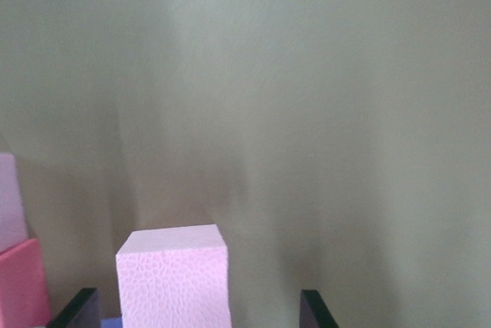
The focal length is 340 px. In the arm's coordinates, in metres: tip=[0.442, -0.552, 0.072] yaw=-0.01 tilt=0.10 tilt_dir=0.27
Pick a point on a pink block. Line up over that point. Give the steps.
Pink block: pixel (172, 269)
Going straight down, the gripper lands at: (200, 309)
Gap right in the image ≈ -0.012 m
Gap up in the image ≈ 0.021 m
Image right, in the arm's axes = (cos(yaw), sin(yaw)) = (cos(-0.01), sin(-0.01)) = (1.000, -0.010)
Image up, in the arm's axes = (-sin(yaw), cos(yaw)) = (0.010, 1.000)
Move = gap right * image right + gap up * image up = -0.012 * (1.000, -0.010) + 0.021 * (0.010, 1.000) = (-0.012, 0.021) m
Goal = tip + move = (0.442, -0.552) + (-0.012, 0.021) = (0.430, -0.531) m
Length of the move = sqrt((-0.012)^2 + 0.021^2) = 0.024 m
Lined up before the move (within 0.02 m)? 0.024 >= 0.02, so no
